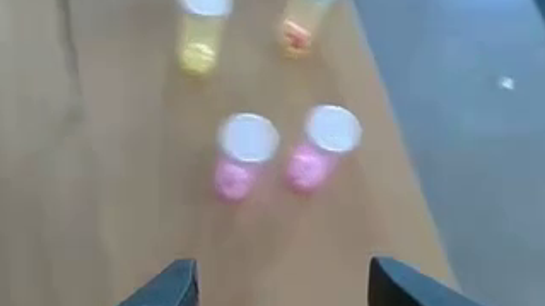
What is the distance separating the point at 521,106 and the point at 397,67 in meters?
0.393

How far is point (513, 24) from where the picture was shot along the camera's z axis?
182.2cm

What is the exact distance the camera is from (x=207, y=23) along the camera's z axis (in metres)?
0.305

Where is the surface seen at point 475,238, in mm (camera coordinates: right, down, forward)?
(526, 223, 1459)

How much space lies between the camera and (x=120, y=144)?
0.319 meters

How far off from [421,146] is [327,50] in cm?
122.1

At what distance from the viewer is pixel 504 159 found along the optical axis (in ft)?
5.210

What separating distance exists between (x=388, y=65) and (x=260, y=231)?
1.397 metres

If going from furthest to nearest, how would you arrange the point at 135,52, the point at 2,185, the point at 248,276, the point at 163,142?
the point at 2,185
the point at 135,52
the point at 163,142
the point at 248,276

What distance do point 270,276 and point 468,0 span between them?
68.07 inches

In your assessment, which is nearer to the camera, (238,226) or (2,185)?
(238,226)

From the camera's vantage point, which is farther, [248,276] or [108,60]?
[108,60]

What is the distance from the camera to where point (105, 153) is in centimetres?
31.5

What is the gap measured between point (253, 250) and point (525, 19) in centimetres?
180.4

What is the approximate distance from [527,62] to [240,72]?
163.7 cm

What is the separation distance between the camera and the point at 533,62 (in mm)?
1772

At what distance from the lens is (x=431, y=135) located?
1565 millimetres

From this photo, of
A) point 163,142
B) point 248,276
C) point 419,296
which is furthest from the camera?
point 163,142

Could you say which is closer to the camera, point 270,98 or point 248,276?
point 248,276

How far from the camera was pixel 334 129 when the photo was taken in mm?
283

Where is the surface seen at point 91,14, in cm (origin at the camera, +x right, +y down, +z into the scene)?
(-11.6, -8.8, 35.3)

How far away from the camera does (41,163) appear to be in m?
0.454

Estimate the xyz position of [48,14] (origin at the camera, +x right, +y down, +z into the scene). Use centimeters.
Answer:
(-21.1, -13.0, 51.7)
